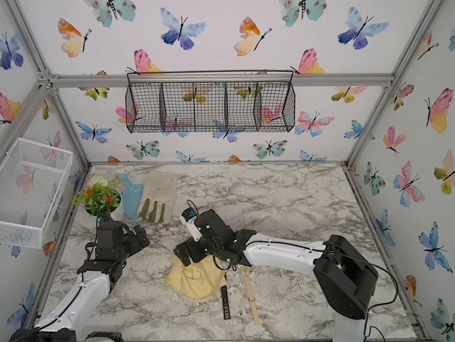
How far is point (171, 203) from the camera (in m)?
1.09
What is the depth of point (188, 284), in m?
0.88
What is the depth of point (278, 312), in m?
0.84
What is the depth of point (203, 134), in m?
1.17
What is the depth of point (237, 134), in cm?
116.5
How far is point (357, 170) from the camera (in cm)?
123.9
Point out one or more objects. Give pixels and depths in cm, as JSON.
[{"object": "beige green garden glove", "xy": [159, 188], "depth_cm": 111.9}]
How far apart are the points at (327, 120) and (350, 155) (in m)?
0.23
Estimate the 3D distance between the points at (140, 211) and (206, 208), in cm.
25.4
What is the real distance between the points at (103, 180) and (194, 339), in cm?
58.1
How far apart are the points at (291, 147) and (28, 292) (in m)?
1.12
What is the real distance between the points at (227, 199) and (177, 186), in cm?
21.2
